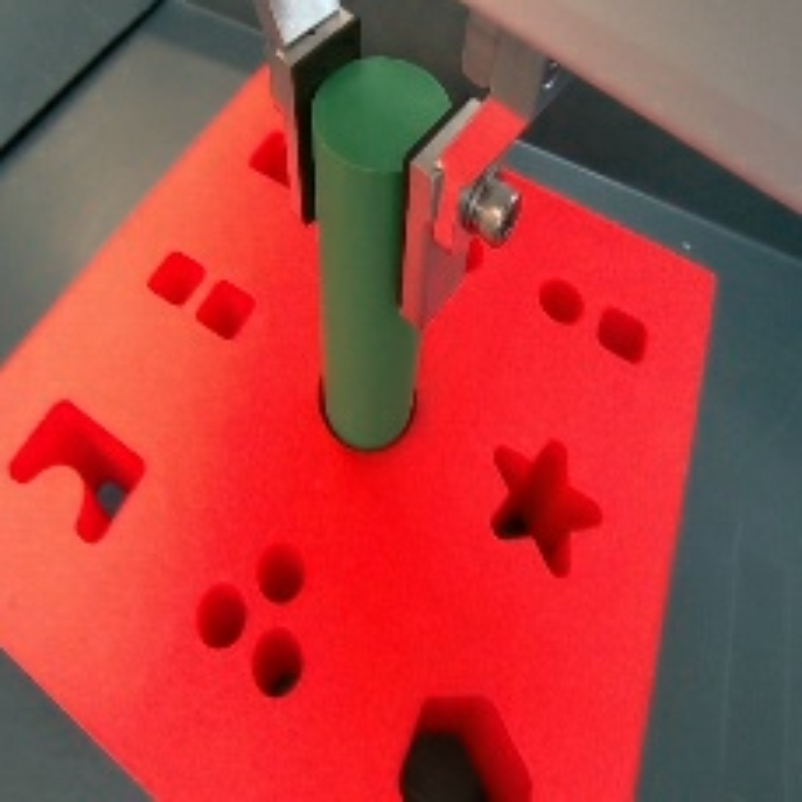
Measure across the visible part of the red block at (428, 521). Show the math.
Physical span ≈ 22.9 cm
Edges: (13, 361), (660, 611)
Span in pixels = √((660 − 13)² + (611 − 361)²) = 694 px
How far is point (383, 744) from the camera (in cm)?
14.8
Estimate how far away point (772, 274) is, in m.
0.30
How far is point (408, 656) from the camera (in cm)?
15.8
